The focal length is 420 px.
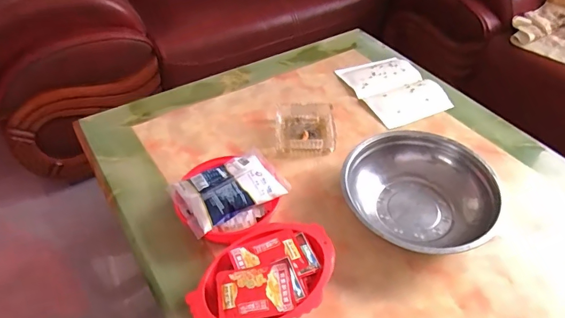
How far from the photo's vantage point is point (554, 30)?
130.2cm

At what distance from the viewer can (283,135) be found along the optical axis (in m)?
0.904

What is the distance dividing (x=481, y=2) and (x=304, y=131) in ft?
3.062

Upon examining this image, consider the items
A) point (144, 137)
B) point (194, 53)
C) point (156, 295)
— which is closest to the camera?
point (156, 295)

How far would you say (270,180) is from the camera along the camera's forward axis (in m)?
0.698

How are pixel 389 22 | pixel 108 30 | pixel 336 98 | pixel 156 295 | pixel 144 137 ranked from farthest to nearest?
pixel 389 22 > pixel 108 30 > pixel 336 98 > pixel 144 137 > pixel 156 295

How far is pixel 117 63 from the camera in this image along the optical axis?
1328mm

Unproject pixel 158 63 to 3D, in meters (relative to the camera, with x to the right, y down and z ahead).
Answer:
(-0.392, -0.304, 1.364)

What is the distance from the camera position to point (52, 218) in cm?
146.3

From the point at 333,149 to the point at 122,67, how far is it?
0.831 meters

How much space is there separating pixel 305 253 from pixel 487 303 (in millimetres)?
278

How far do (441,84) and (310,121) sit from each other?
1.206 feet

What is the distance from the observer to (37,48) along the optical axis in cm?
125.8

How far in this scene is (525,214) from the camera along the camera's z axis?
74.7cm

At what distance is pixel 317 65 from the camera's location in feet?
3.608

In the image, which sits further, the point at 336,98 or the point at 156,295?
the point at 336,98

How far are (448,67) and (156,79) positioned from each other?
1.025m

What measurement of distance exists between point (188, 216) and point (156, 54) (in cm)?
85.4

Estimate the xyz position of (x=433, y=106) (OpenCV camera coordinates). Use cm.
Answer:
(34.2, -12.0, 93.5)

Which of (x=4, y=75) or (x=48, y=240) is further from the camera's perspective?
(x=48, y=240)

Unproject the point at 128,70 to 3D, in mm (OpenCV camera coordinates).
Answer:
(-482, -278, 1352)

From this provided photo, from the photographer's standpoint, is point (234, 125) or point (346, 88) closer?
point (234, 125)

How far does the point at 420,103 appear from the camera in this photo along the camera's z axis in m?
0.939
